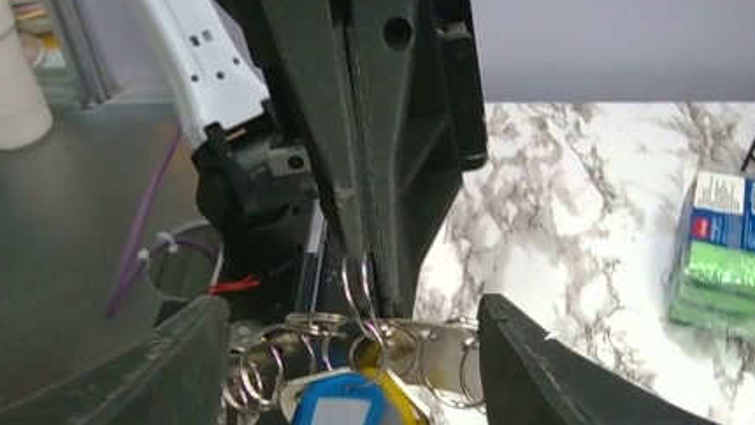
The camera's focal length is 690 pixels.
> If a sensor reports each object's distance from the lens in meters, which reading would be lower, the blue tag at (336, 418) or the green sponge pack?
The blue tag
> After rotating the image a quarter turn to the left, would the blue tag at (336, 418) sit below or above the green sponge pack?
Below
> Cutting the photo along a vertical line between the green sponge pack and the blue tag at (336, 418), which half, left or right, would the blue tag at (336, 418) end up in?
Left
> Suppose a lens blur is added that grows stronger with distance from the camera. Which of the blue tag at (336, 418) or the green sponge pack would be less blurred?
The blue tag
